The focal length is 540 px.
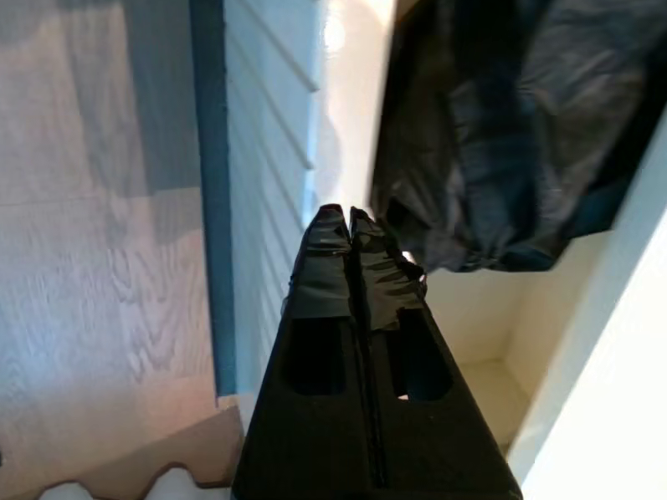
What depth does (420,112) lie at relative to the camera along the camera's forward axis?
0.228m

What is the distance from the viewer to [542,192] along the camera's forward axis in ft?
0.694

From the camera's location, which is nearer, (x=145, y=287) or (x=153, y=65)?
(x=153, y=65)

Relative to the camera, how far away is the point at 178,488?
841mm

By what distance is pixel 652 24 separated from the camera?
182 mm

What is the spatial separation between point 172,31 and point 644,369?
457mm

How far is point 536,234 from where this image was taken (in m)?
0.228

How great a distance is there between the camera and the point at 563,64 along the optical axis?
18.7cm

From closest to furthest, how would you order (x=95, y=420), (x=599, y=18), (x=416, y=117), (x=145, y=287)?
(x=599, y=18) → (x=416, y=117) → (x=145, y=287) → (x=95, y=420)

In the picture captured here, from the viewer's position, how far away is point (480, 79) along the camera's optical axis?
0.203m

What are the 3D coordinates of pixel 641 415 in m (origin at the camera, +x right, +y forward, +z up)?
(0.160, 0.290, -0.087)

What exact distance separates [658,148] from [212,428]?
784 millimetres

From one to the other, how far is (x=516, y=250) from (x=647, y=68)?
87mm

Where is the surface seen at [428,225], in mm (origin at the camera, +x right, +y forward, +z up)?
(42, 245, 11)

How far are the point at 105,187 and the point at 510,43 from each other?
1.575 ft

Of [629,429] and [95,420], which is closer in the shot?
[629,429]

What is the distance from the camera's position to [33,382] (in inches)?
26.73

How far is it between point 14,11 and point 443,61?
1.351ft

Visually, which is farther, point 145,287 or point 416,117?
point 145,287

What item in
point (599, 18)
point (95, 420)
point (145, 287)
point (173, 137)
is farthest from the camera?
point (95, 420)

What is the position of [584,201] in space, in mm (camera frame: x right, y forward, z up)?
(97, 216, 19)

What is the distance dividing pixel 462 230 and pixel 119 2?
396 mm

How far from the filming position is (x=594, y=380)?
0.836 feet
